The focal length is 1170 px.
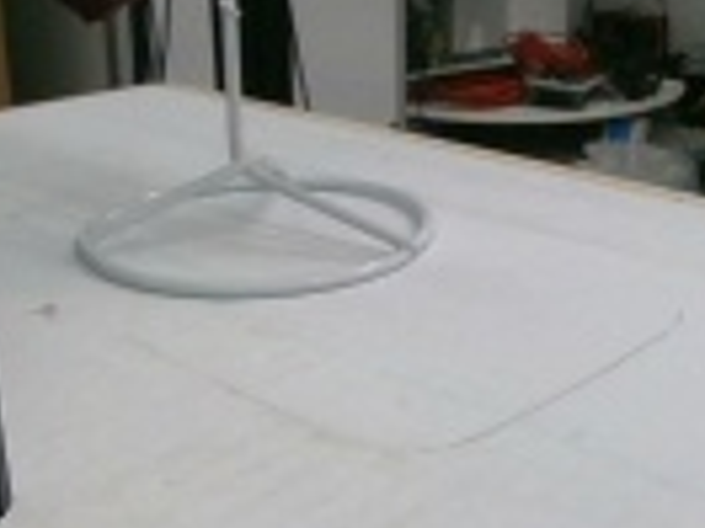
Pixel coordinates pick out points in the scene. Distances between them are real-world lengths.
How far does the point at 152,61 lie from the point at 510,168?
1.040 m

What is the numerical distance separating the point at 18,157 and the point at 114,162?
57 millimetres

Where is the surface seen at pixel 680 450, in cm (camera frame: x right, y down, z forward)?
(8.3, 4.7, 29.0)

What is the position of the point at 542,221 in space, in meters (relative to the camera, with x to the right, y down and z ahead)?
(0.078, -0.018, 0.470)

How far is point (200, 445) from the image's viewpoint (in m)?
0.305

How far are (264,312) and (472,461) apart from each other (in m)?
0.121

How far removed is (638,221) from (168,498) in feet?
0.835

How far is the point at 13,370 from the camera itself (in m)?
0.353

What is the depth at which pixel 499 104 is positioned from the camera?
318.3 centimetres

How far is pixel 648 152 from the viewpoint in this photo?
9.903 feet

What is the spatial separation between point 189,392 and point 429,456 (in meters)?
0.078

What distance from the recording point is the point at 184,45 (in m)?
1.636

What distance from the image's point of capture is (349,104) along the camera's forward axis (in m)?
2.730

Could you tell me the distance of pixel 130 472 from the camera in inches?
11.53

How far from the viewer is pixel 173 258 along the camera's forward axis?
1.458 feet

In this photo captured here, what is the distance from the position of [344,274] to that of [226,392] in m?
0.090

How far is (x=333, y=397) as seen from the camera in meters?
0.328

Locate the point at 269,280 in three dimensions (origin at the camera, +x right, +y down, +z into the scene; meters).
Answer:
(-0.028, 0.005, 0.413)
